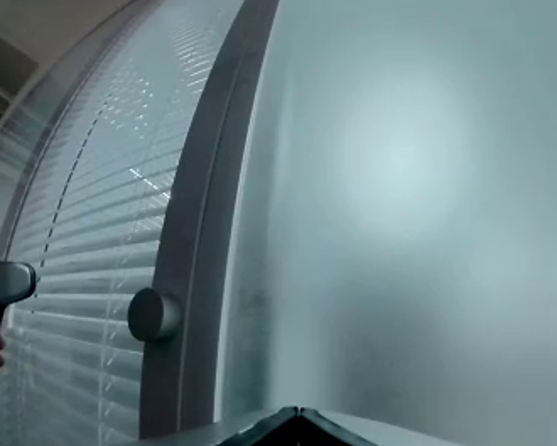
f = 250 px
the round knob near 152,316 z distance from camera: 13.6 centimeters
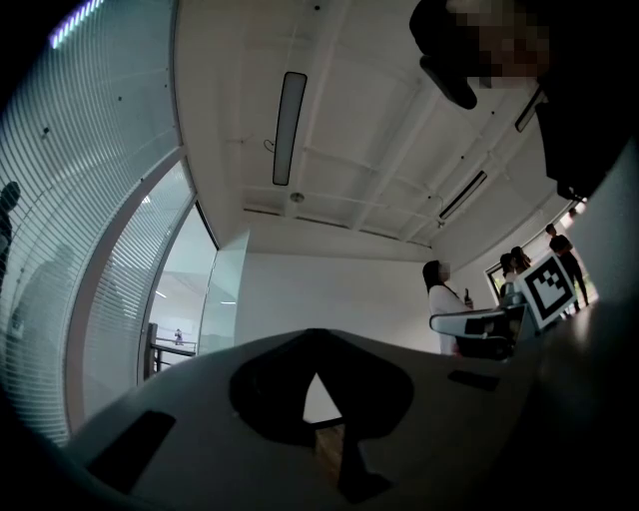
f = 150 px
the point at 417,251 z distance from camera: 366.9 centimeters
